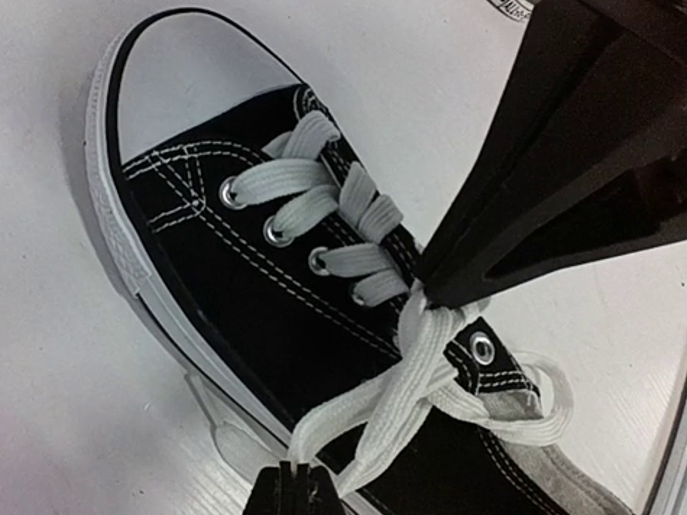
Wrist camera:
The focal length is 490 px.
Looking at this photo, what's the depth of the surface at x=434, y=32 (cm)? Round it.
29
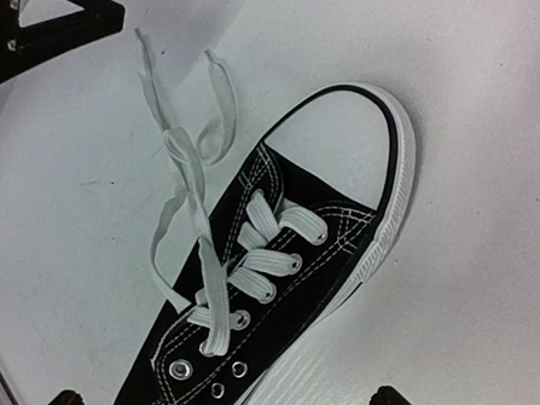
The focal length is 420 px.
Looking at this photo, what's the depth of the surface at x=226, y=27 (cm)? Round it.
29
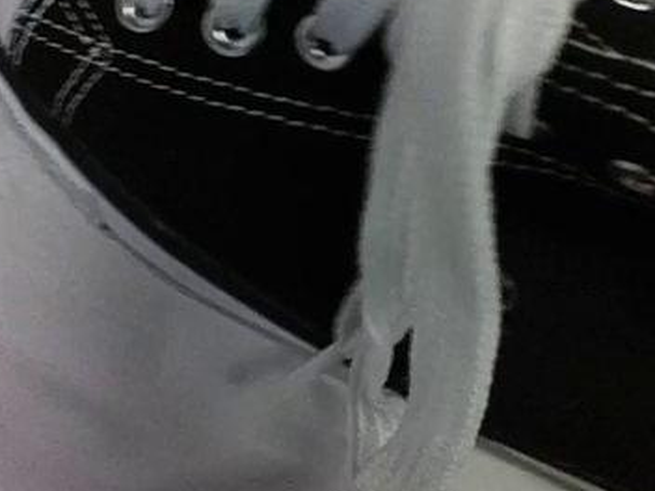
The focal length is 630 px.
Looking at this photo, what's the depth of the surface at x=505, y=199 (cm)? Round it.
9
